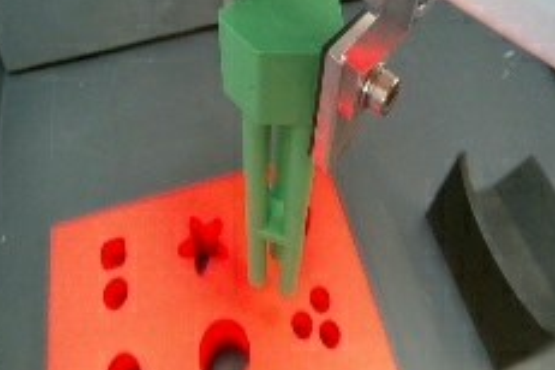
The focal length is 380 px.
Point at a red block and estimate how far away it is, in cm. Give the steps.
Position in the image: (150, 294)
Opposite edges: (49, 330), (383, 330)
Apparent size = 383 - 49 = 334 px
True size ~ 23.4 cm
Depth = focal length * true size / apparent size = 380 * 23.4 / 334 = 26.6 cm
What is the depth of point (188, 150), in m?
0.389
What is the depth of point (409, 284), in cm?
33.3
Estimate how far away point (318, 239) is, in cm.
29.5
